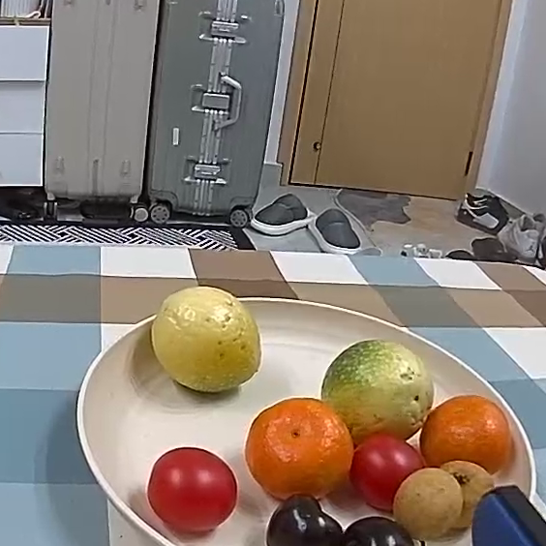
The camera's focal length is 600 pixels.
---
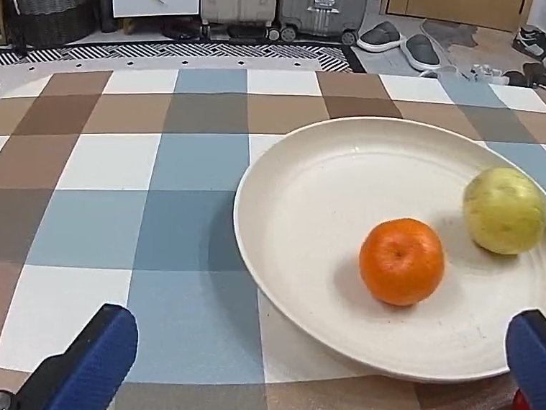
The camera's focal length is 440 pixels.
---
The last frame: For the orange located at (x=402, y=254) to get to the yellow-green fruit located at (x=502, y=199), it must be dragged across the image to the right.
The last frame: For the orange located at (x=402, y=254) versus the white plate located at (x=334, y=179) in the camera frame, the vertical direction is down.
